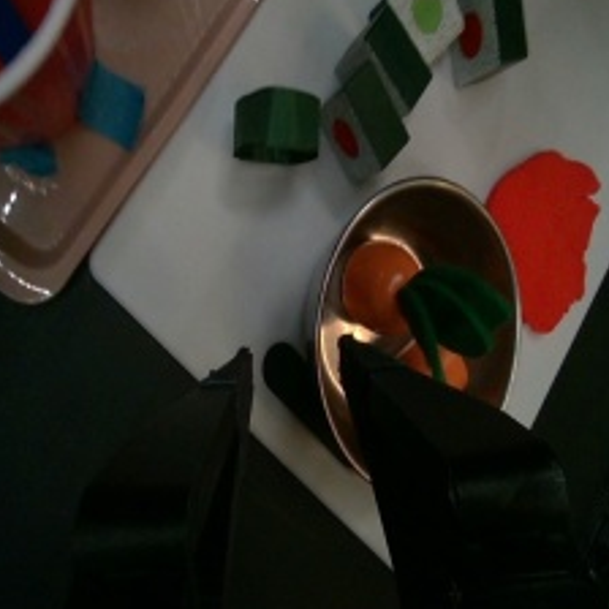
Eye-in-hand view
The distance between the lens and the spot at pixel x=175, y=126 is 21.6 centimeters.
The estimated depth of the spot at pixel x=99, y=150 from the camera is 21.2 centimeters.
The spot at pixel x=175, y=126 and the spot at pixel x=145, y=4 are 5.0 centimeters apart.
